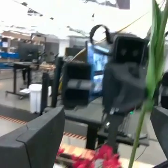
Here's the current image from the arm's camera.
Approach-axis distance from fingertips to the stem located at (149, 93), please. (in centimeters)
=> Around 2.9 centimeters
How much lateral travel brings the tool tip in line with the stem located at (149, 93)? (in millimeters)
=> 39 millimeters to the right
